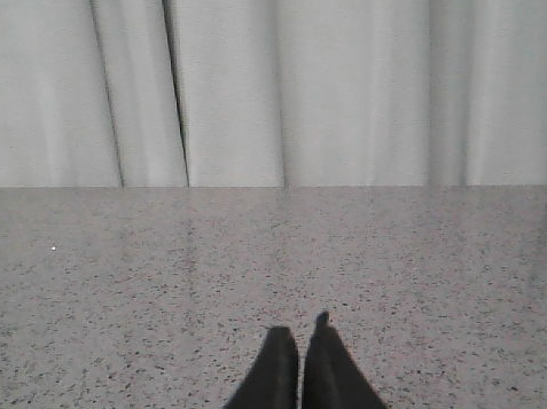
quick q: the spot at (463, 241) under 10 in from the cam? no
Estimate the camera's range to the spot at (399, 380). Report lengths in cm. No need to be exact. 28 cm
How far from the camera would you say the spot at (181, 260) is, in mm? 436 mm
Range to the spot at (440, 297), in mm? 363 mm
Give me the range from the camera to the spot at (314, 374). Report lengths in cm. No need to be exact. 9 cm
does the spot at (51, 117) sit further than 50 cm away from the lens yes
